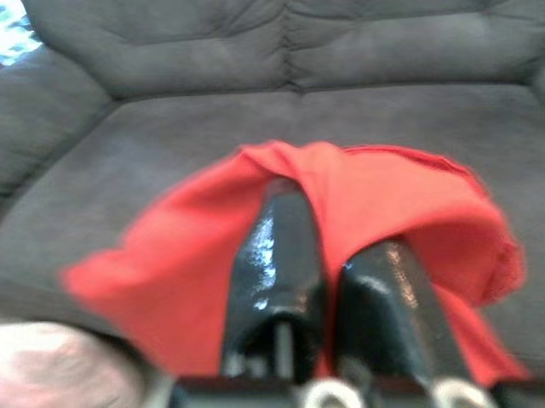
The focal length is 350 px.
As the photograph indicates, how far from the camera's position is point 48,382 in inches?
20.89

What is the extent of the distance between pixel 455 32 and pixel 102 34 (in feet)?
2.53

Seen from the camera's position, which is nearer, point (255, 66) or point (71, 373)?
point (71, 373)

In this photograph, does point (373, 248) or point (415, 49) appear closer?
point (373, 248)

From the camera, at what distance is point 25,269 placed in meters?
0.52

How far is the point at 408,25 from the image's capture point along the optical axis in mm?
636

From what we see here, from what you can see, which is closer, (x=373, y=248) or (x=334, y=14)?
(x=373, y=248)

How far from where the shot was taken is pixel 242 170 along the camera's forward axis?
98 millimetres

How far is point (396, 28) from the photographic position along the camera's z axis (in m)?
0.64

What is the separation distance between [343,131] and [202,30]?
42.1cm

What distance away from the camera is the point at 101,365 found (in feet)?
1.88

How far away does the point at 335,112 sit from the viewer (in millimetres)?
635

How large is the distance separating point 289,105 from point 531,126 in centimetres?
42.2

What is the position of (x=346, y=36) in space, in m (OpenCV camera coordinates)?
(0.145, -0.324, 0.675)

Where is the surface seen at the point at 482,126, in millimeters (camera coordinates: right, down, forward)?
(324, -112, 523)

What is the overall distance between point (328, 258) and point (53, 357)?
2.026ft

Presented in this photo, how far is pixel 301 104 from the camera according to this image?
0.71 m
